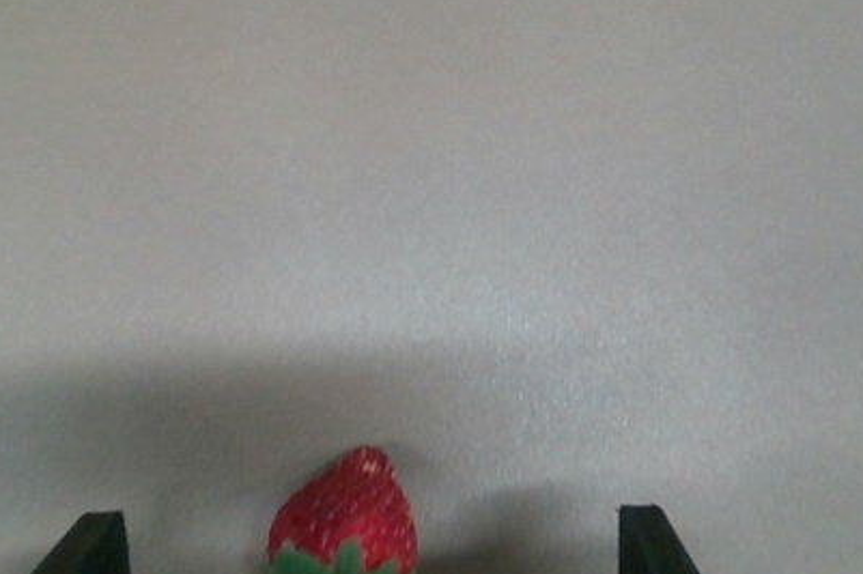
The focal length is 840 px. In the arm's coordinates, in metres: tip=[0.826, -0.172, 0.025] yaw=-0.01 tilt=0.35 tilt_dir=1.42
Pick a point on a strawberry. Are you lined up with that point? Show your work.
Strawberry: pixel (343, 538)
Going straight down, the gripper lands at: (376, 530)
Gap right in the image ≈ -0.007 m
Gap up in the image ≈ -0.001 m
Image right, in the arm's axes = (cos(yaw), sin(yaw)) = (cos(-0.01), sin(-0.01)) = (1.000, -0.010)
Image up, in the arm's axes = (-sin(yaw), cos(yaw)) = (0.010, 1.000)
Move = gap right · image right + gap up · image up = -0.007 · (1.000, -0.010) + (-0.001) · (0.010, 1.000) = (-0.007, -0.001) m
New position = tip + move = (0.826, -0.172) + (-0.007, -0.001) = (0.819, -0.173) m
Distance to move = √((-0.007)² + (-0.001)²) = 0.007 m
Lined up (within 0.02 m)? 0.007 < 0.02, so yes
